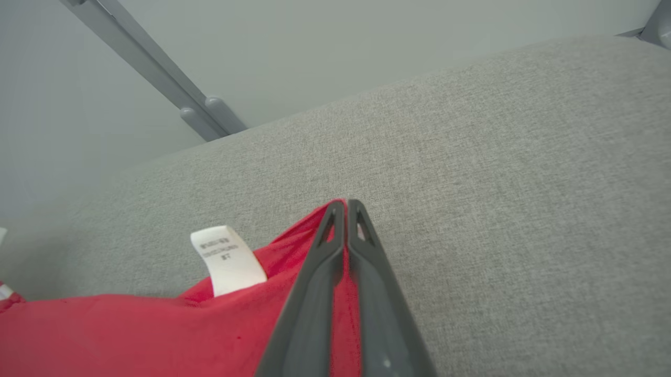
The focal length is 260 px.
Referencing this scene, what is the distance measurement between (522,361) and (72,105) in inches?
32.02

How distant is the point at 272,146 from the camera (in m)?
0.23

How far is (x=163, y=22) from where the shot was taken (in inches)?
16.73

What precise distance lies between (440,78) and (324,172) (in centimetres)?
13.2

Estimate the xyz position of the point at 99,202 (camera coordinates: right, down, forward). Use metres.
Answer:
(-0.253, 0.016, 0.270)

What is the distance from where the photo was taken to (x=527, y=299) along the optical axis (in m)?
0.12

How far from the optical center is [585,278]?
0.394 ft

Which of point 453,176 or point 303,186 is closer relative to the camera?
point 453,176

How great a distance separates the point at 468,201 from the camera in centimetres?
15.4

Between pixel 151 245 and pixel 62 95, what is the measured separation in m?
0.57

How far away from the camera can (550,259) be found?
0.13m

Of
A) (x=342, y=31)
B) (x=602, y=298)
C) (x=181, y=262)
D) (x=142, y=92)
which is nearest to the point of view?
(x=602, y=298)

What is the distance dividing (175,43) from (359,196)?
49.0 centimetres

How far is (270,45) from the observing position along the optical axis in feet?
1.55

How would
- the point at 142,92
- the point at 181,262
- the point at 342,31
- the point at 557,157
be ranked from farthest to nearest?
the point at 142,92 > the point at 342,31 > the point at 181,262 > the point at 557,157

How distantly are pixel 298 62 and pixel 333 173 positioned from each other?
0.40 meters

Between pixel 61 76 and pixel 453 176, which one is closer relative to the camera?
pixel 453 176

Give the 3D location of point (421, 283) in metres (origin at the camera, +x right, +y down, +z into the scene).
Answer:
(0.046, 0.051, 0.138)

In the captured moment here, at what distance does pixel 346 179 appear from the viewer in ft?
0.62

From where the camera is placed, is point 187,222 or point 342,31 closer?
point 187,222

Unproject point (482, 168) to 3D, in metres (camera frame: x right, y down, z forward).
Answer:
(0.093, -0.012, 0.164)

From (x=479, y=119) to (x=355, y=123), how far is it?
9.4 centimetres

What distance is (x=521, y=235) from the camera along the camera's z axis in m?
0.14
